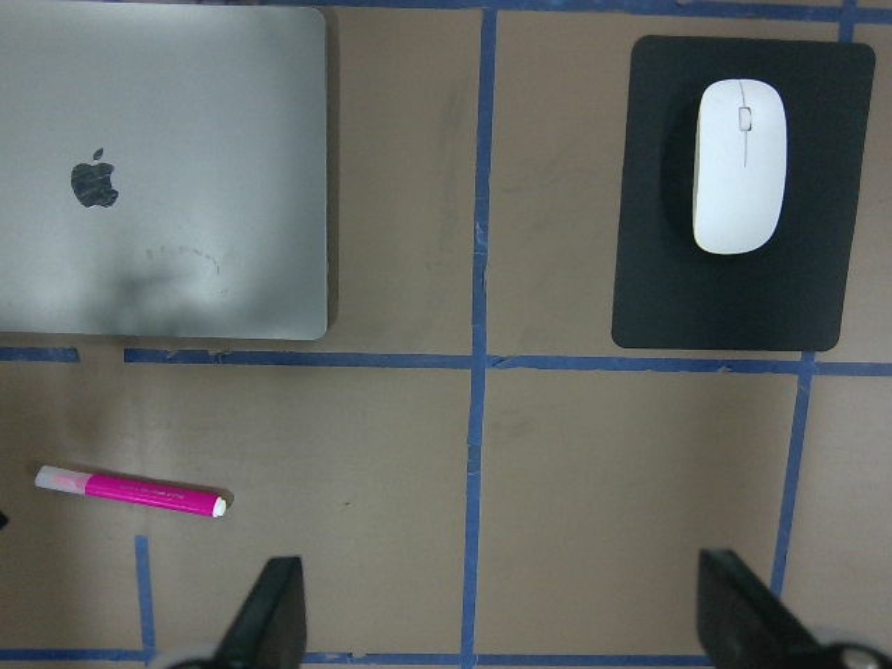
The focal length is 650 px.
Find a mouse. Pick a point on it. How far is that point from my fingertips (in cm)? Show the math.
Where the fingertips would meet: at (496, 569), depth ≈ 16.0 cm
Mouse: at (742, 119), depth ≈ 40.7 cm
Ahead = object depth - fingertip depth = 40.7 - 16.0 = 24.7 cm
Right of the fingertips ≈ 17.3 cm
Down from the fingertips ≈ -19.5 cm
Distance = √(ahead² + right² + down²) = √(24.7² + 17.3² + (-19.5)²) = 35.9 cm
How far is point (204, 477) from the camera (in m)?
0.465
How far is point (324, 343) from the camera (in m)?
0.449
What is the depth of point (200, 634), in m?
0.489
